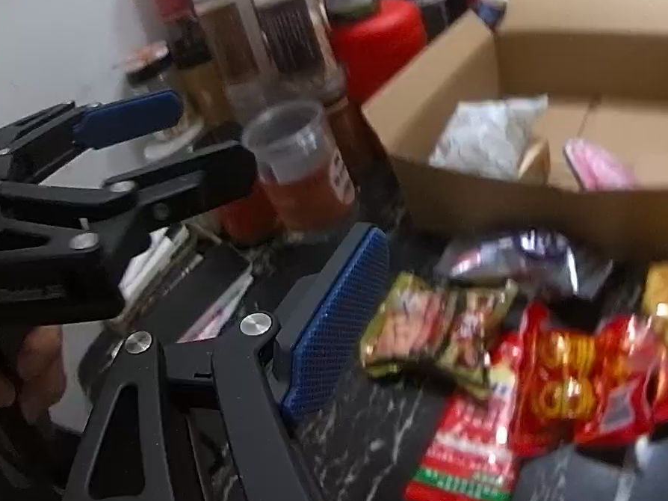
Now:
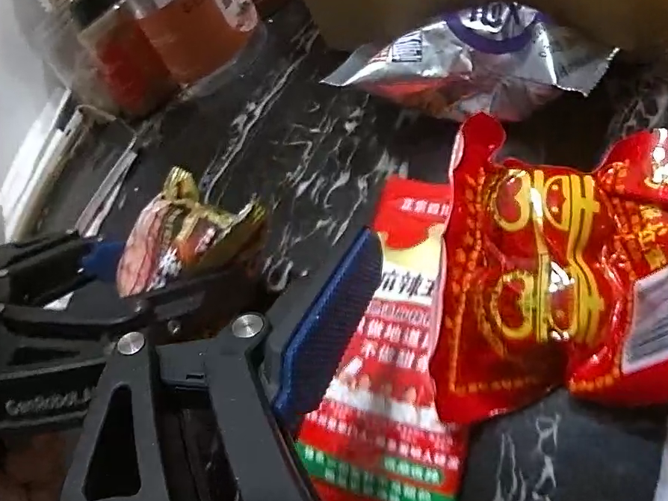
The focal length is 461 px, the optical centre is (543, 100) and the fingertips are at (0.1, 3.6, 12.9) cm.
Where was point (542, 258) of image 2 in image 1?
[566, 379]
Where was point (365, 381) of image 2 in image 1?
[465, 434]
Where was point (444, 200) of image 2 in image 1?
[516, 346]
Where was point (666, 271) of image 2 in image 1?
[624, 388]
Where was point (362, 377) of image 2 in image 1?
[464, 432]
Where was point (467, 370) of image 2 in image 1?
[523, 430]
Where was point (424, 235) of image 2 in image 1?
[500, 359]
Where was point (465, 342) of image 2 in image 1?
[524, 416]
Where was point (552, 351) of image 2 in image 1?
[567, 422]
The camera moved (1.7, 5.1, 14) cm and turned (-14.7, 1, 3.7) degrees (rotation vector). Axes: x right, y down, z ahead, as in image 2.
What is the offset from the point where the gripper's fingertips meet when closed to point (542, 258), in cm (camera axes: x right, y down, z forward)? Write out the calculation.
In image 1: (566, 379)
Lens distortion: too large to triangulate
Depth by eye ≈ 12.0 cm
Right of the camera ≈ 0.0 cm
Down from the camera ≈ 4.3 cm
From the fingertips = (right, down, depth) - fingertips = (0.0, 4.3, 12.0) - (0.1, 3.6, 12.9) = (-0.1, 0.7, -0.9) cm
Between the fingers? yes
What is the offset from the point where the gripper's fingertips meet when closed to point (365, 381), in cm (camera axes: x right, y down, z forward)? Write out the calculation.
In image 1: (465, 434)
Lens distortion: too large to triangulate
Depth by eye ≈ 11.7 cm
Right of the camera ≈ -5.6 cm
Down from the camera ≈ 8.8 cm
From the fingertips = (right, down, depth) - fingertips = (-5.6, 8.8, 11.7) - (0.1, 3.6, 12.9) = (-5.7, 5.2, -1.2) cm
Between the fingers? no
